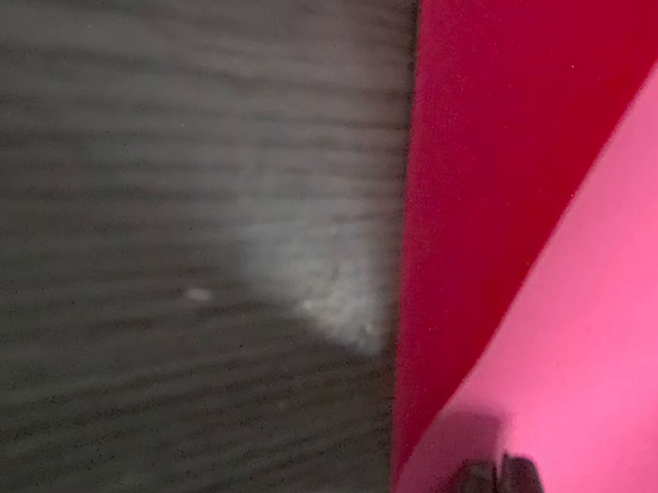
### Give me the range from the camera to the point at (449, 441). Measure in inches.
3.6 inches

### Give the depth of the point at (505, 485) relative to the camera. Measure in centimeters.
8.6 centimeters

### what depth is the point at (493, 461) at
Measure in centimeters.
9.1 centimeters

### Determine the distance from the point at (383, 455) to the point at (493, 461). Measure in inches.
0.7 inches

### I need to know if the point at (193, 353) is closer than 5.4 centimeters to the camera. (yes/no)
no

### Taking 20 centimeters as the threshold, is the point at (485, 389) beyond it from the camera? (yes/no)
no

